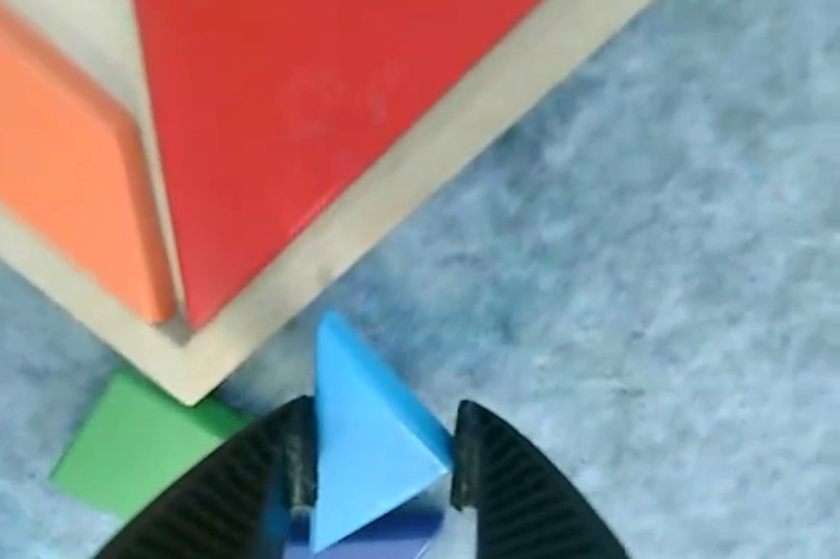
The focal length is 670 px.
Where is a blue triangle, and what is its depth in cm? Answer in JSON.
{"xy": [383, 444], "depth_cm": 11.3}
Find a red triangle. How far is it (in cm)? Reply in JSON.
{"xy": [296, 50], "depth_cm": 9.2}
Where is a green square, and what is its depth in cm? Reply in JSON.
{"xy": [141, 438], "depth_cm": 13.0}
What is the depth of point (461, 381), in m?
0.127
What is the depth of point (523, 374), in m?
0.124
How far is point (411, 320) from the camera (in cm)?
12.2
